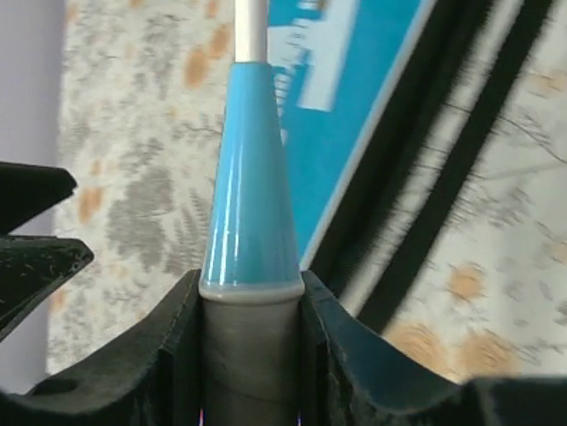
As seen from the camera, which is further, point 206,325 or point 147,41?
point 147,41

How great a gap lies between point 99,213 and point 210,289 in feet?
1.865

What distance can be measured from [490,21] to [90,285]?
53.0 cm

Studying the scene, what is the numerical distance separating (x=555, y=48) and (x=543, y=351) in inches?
5.36

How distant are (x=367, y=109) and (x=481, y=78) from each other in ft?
0.191

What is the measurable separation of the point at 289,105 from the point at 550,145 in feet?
0.519

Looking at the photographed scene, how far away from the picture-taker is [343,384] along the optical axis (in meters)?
0.078

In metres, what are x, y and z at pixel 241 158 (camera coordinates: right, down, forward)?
(-0.009, -0.011, 0.114)

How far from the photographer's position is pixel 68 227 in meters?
0.725

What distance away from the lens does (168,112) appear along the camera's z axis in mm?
531

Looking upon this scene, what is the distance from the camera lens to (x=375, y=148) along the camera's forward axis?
296mm

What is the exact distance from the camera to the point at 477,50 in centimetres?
28.5

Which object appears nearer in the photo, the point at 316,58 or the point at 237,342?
the point at 237,342

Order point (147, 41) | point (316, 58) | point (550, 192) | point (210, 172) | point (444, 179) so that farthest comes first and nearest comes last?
1. point (147, 41)
2. point (210, 172)
3. point (316, 58)
4. point (444, 179)
5. point (550, 192)

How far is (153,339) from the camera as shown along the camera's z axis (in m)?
0.096

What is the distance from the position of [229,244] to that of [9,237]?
14.5 centimetres

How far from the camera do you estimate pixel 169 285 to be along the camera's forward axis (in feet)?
1.654

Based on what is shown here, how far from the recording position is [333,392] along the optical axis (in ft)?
0.237

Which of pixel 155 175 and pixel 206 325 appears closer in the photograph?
pixel 206 325

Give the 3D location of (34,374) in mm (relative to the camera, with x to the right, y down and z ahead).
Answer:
(-370, 240, 798)

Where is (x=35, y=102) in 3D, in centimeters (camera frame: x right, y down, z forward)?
(-37.5, -16.8, 81.6)

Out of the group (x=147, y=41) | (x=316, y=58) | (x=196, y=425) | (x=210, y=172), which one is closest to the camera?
(x=196, y=425)

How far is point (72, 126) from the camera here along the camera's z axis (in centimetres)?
74.3
